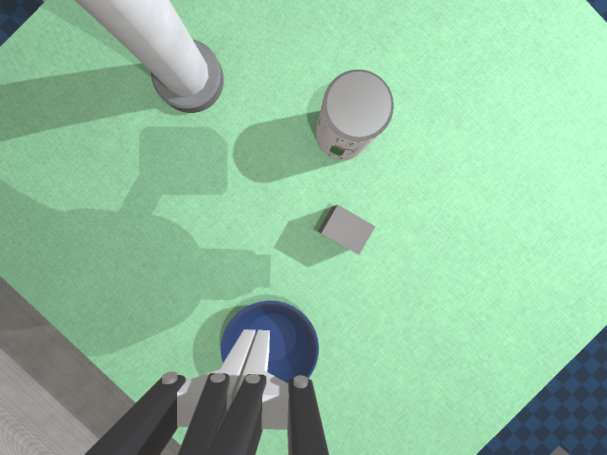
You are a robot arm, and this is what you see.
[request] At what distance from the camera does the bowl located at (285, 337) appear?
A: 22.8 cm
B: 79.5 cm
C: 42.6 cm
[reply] C
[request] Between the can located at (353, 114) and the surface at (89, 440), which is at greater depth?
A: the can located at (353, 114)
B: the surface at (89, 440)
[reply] B
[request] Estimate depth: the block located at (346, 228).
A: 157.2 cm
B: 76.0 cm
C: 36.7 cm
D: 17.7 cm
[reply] C
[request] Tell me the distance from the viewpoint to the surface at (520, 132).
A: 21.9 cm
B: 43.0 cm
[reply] B
